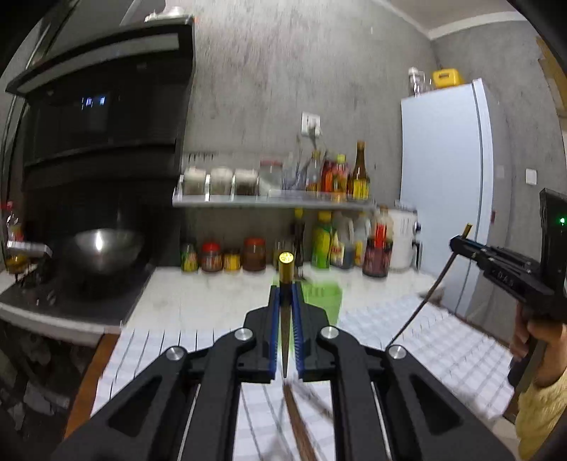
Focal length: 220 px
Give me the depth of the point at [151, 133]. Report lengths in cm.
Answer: 60.7 cm
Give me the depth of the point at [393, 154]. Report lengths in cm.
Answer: 99.8 cm
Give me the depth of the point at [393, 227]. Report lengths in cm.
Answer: 84.1 cm
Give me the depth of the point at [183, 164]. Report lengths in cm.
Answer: 72.9 cm
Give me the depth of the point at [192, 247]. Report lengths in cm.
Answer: 76.1 cm
